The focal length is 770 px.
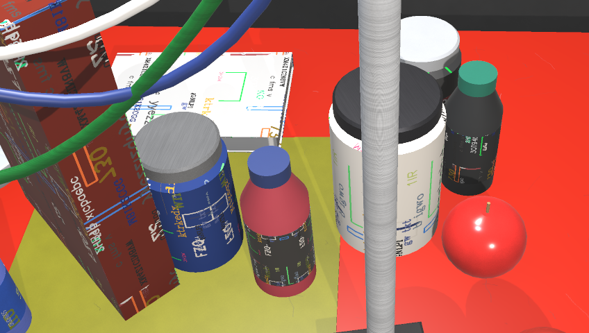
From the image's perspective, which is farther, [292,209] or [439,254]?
[439,254]

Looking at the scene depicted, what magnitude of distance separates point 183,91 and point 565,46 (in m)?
0.40

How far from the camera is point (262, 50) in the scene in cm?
84.9

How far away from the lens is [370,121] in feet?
1.20

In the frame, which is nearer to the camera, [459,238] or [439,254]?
[459,238]

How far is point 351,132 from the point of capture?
548 millimetres

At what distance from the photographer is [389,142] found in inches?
14.80

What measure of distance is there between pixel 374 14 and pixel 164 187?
0.936 ft

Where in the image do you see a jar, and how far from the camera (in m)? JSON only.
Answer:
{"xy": [192, 189], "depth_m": 0.564}

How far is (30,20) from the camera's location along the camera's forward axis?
1.376 ft

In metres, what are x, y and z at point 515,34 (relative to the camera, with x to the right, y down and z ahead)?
(0.238, -0.143, 0.833)

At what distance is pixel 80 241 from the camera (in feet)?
1.91

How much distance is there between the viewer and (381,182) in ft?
1.30

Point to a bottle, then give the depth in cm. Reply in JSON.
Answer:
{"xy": [472, 130], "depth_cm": 62.2}

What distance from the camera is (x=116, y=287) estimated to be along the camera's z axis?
582mm

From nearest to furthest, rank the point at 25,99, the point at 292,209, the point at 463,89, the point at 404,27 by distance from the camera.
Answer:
the point at 25,99 < the point at 292,209 < the point at 463,89 < the point at 404,27

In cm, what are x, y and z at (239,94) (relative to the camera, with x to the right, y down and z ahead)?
(-5.5, -7.2, 76.4)

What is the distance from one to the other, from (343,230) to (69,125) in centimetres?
25.3

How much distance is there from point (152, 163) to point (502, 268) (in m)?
0.27
